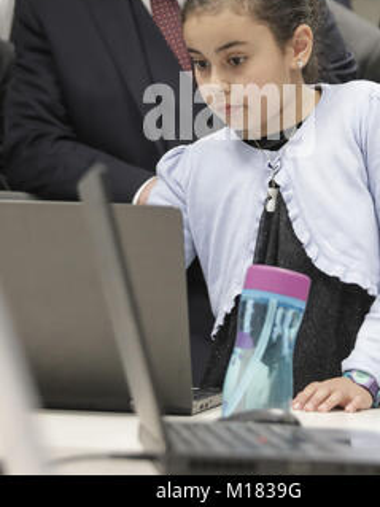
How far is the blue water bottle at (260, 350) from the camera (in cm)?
297.7
